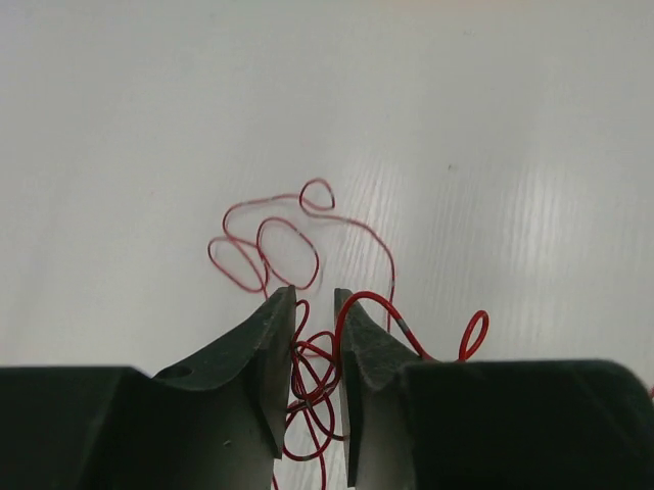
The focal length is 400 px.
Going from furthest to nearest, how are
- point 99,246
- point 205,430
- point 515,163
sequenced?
point 99,246, point 515,163, point 205,430

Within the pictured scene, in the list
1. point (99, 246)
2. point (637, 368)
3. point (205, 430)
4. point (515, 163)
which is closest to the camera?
point (205, 430)

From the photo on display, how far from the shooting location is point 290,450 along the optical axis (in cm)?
20.9

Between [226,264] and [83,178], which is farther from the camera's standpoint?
[83,178]

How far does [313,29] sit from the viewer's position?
0.264 m

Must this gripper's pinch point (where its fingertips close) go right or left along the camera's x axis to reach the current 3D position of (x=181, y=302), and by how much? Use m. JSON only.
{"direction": "left", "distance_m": 0.081}

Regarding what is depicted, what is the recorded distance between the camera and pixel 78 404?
32 mm

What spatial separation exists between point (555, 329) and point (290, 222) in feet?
0.505

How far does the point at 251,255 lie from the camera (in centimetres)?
23.5

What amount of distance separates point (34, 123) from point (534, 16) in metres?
0.341

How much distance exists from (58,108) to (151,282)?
0.492 ft

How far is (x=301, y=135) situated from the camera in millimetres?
248

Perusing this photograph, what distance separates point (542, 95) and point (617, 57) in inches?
1.94

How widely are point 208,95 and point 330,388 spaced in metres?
0.200

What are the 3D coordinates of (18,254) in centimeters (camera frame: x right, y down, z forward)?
(-20.2, 0.3, 25.6)

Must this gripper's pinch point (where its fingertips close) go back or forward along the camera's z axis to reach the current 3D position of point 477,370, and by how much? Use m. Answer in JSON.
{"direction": "back", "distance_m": 0.115}

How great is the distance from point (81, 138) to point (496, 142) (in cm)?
26.9

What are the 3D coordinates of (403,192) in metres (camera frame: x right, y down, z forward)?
(0.042, -0.034, 0.231)

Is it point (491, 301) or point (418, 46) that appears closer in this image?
point (491, 301)

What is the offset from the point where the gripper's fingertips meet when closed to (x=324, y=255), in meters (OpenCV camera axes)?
(0.003, -0.013, 0.080)

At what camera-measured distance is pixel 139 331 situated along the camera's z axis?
23.4 centimetres

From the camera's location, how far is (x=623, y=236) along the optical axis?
0.689 feet

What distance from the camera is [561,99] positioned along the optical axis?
9.10 inches

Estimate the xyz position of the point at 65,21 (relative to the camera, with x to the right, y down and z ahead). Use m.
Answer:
(-0.196, -0.170, 0.295)

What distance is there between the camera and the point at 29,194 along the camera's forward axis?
0.871 feet

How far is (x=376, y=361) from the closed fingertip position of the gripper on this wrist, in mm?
72

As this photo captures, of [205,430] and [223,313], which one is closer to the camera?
[205,430]
